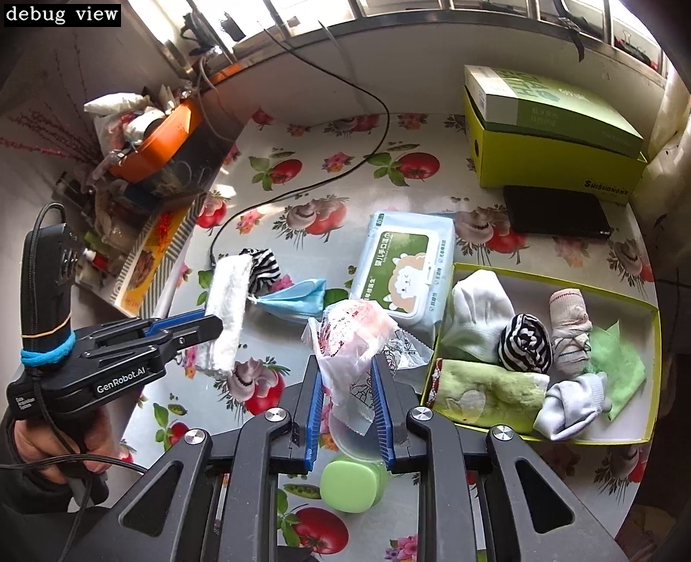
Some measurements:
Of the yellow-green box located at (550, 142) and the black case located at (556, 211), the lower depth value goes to the yellow-green box.
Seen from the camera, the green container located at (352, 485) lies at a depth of 17 centimeters.
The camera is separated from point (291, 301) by 31 centimeters.
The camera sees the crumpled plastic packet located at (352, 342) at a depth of 12 centimeters.
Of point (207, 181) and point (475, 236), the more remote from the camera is point (207, 181).
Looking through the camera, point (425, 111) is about 42 centimeters away.
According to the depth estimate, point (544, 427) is 15 centimeters from the camera.
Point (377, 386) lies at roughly 10 centimeters from the camera.
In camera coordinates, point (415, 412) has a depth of 8 centimeters.
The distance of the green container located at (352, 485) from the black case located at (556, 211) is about 38 centimeters.
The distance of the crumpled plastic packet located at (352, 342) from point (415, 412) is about 5 centimeters.
